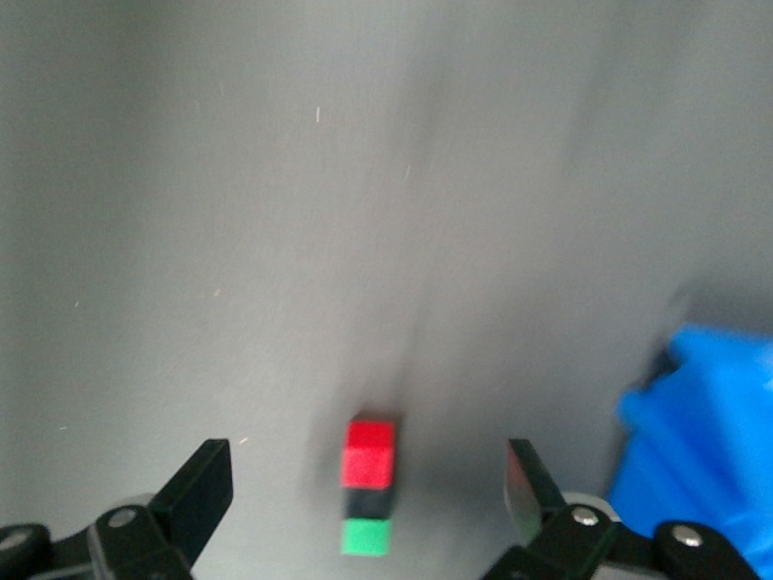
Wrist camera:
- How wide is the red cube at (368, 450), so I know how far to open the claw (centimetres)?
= 3.8
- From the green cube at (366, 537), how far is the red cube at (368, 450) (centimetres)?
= 9.7
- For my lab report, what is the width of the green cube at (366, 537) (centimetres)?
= 3.9
